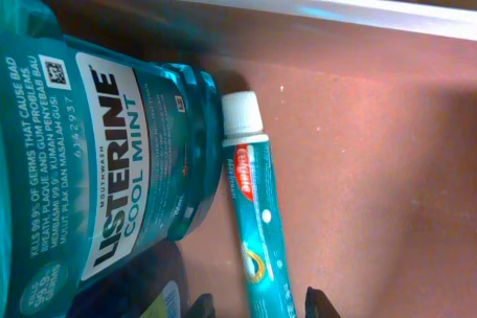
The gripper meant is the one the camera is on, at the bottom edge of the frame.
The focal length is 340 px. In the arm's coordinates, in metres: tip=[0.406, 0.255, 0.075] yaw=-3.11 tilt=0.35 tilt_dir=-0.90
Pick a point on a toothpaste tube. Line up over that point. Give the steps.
Toothpaste tube: pixel (257, 223)
Where the gripper would land: (277, 243)
Gap right in the image ≈ -0.008 m
Gap up in the image ≈ 0.010 m
Image right, in the arm's axes = (cos(yaw), sin(yaw)) = (cos(-3.11), sin(-3.11)) = (-1.000, -0.032)
Image up, in the arm's axes = (-sin(yaw), cos(yaw)) = (0.032, -1.000)
Move = gap right × image right + gap up × image up = -0.008 × (-1.000, -0.032) + 0.010 × (0.032, -1.000) = (0.008, -0.010) m
Goal = tip + move = (0.406, 0.255) + (0.008, -0.010) = (0.414, 0.245) m
Length of the move = √(0.008² + (-0.010)²) = 0.013 m
Lined up before the move (within 0.02 m)? 0.013 < 0.02, so yes
